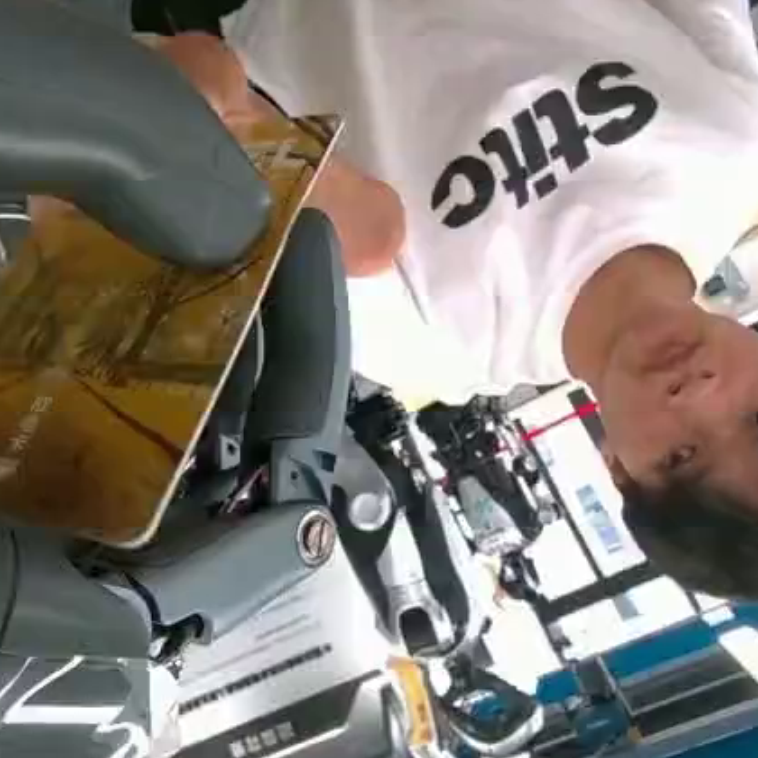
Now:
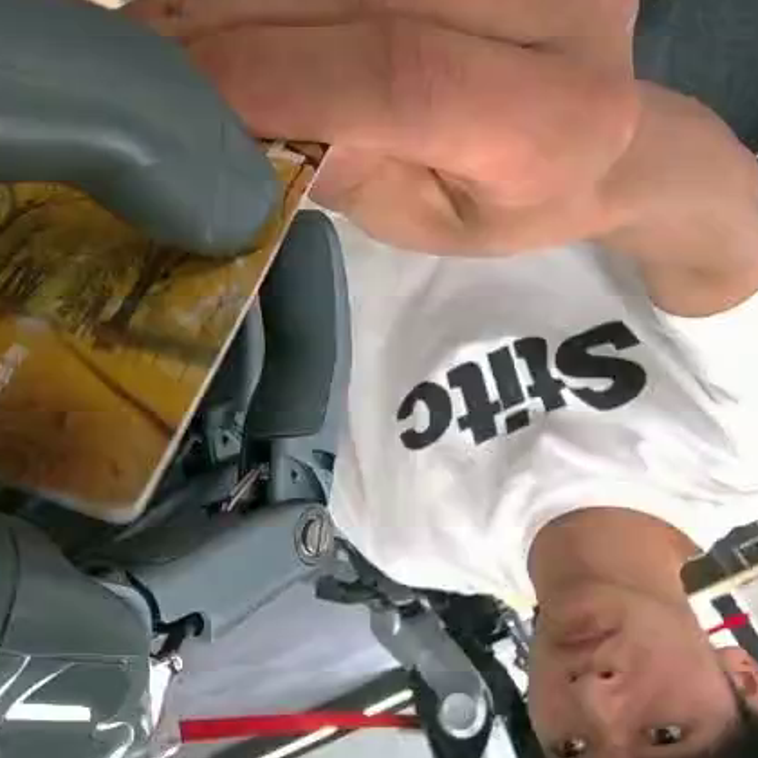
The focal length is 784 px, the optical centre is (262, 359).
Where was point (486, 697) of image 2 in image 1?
[394, 488]
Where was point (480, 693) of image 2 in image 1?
[389, 485]
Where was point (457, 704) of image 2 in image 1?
[369, 495]
